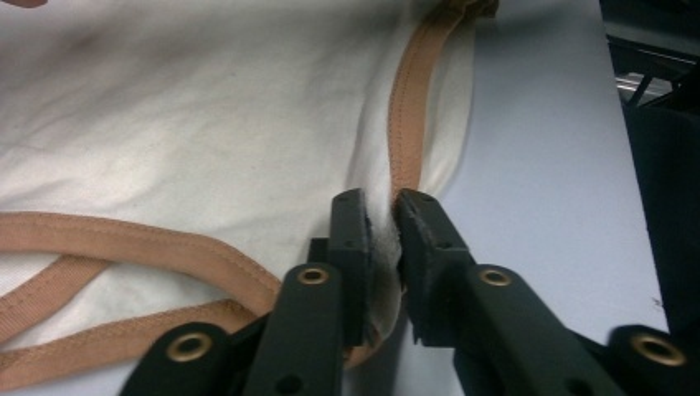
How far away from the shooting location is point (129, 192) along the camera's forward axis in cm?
10.0

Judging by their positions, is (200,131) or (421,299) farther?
(200,131)

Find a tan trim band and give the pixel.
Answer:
(408, 106)

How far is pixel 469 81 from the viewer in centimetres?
15.3

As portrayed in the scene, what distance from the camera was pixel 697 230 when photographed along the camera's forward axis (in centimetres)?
19.1

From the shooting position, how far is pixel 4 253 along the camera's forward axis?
0.289 ft

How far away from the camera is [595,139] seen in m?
0.145

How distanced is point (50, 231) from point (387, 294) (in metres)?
0.083

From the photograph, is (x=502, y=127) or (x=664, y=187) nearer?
(x=502, y=127)

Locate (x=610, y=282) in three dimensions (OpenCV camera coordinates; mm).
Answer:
(83, 27, 114)

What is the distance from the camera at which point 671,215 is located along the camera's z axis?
197mm

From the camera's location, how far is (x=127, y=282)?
8.8 cm

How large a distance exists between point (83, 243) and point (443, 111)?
0.403ft

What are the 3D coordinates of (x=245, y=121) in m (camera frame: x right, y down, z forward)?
(-0.035, -0.026, 0.120)

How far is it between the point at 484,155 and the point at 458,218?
3.1 centimetres

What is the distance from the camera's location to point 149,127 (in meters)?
0.115

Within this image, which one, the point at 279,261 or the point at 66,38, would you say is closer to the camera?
the point at 279,261

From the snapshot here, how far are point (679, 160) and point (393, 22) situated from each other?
0.639 ft
